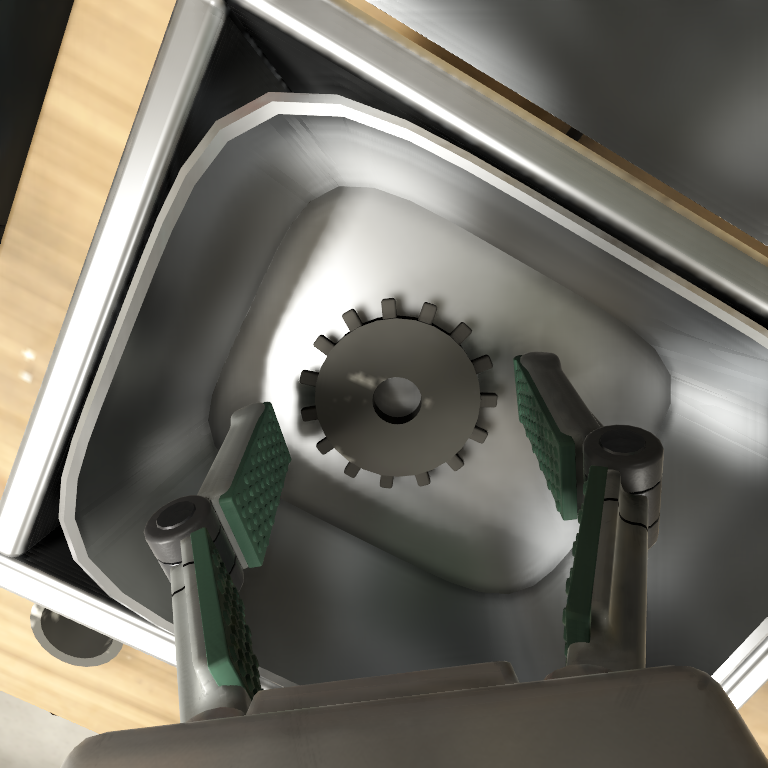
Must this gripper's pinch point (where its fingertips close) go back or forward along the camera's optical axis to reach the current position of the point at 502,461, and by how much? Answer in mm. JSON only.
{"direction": "forward", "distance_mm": 34}

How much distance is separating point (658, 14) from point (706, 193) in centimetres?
3.9

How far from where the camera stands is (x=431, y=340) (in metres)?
0.171

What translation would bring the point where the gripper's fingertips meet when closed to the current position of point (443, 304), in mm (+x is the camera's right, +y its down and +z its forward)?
(17, -41, 18)

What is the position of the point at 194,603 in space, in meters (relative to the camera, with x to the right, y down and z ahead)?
(-0.036, 0.042, 0.093)

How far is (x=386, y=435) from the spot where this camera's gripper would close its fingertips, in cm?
2.4

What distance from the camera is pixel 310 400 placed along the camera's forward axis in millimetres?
188

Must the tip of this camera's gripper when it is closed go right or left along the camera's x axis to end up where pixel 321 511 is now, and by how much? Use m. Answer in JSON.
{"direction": "left", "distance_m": 0.030}

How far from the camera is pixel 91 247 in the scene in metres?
0.107

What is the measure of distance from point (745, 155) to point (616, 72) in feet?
0.077

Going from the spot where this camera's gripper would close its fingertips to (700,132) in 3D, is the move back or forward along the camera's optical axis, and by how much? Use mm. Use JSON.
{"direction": "back", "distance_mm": 83}

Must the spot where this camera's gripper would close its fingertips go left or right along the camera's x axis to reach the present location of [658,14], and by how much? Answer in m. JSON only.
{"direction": "right", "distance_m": 0.029}

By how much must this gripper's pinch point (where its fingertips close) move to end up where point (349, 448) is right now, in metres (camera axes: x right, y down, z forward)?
(-0.017, 0.012, 0.025)

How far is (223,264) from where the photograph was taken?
0.138 metres

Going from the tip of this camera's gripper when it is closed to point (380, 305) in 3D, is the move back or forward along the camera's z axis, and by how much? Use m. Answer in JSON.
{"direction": "forward", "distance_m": 0.019}

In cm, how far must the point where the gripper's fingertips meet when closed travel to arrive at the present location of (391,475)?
3.5

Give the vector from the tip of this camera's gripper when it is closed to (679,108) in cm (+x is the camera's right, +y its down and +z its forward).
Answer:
(3.9, -5.3, -8.6)

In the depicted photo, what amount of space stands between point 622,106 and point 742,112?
0.67 inches

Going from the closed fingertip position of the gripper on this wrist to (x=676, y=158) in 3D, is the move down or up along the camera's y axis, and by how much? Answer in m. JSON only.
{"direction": "up", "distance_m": 0.051}

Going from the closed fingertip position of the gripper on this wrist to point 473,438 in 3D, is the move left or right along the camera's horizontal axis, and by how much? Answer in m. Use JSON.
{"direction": "right", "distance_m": 0.029}
